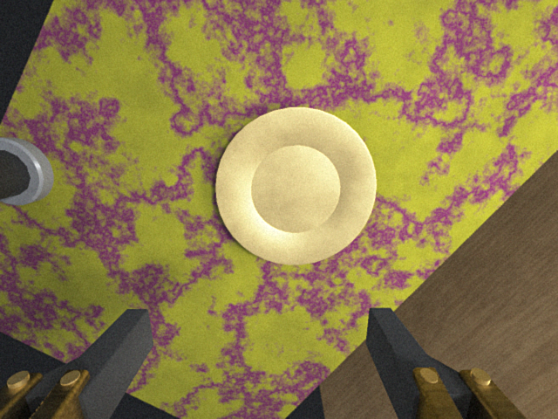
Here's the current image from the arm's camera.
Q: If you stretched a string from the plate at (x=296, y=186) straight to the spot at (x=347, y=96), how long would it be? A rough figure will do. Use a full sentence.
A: The Euclidean distance from the plate at (x=296, y=186) to the spot at (x=347, y=96) measures 14 centimetres.
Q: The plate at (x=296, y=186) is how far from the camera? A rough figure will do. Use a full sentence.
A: The distance between the lens and the plate at (x=296, y=186) is 37 centimetres.
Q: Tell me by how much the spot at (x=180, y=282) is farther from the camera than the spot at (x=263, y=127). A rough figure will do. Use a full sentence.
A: The difference in camera distance, the spot at (x=180, y=282) minus the spot at (x=263, y=127), is 8 centimetres.
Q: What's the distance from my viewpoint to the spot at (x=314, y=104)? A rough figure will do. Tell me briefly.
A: The spot at (x=314, y=104) sits 34 centimetres from the camera.
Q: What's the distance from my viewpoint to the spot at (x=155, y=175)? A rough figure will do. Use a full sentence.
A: Seen from the camera, the spot at (x=155, y=175) lies at a depth of 37 centimetres.
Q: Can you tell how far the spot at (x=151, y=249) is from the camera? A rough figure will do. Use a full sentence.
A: The spot at (x=151, y=249) appears at a camera distance of 40 centimetres.
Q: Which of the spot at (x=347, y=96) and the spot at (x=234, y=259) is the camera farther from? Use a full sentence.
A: Of the spot at (x=347, y=96) and the spot at (x=234, y=259), the one sitting further away is the spot at (x=234, y=259).
